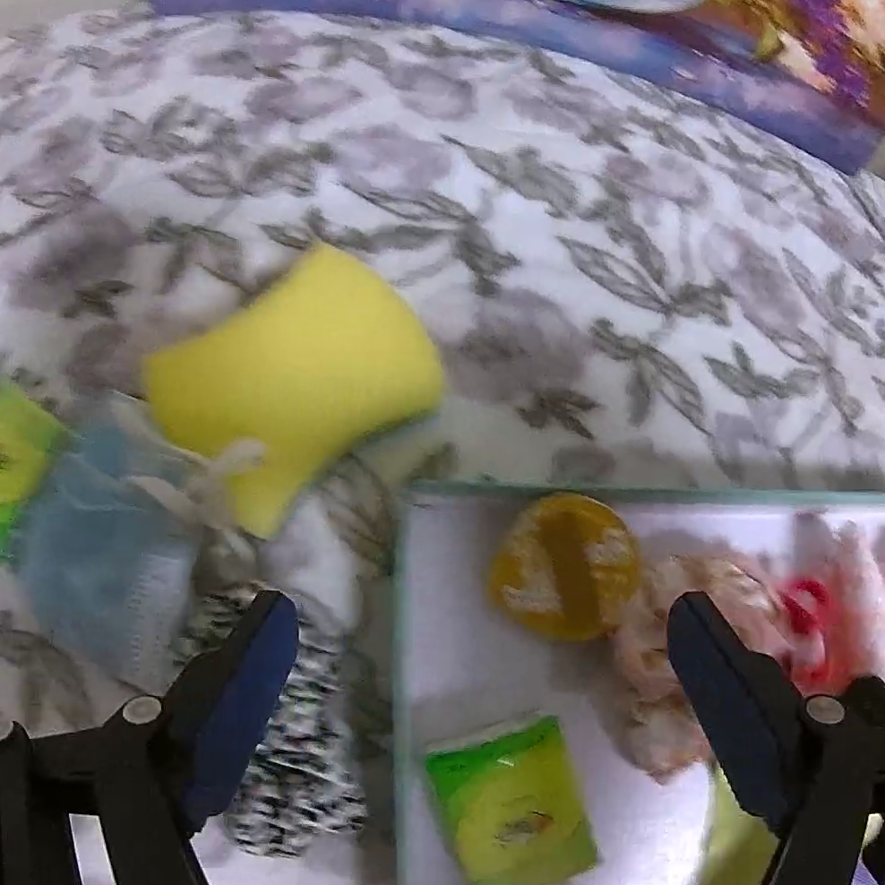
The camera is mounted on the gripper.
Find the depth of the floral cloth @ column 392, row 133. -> Approximately 25.6 centimeters.
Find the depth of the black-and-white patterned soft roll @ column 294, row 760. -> Approximately 14.8 centimeters.
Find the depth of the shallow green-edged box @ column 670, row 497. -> Approximately 19.6 centimeters.
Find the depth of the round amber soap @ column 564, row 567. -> Approximately 17.9 centimeters.
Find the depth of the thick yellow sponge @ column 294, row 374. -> Approximately 17.4 centimeters.
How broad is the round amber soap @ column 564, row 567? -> Approximately 5.0 centimeters.
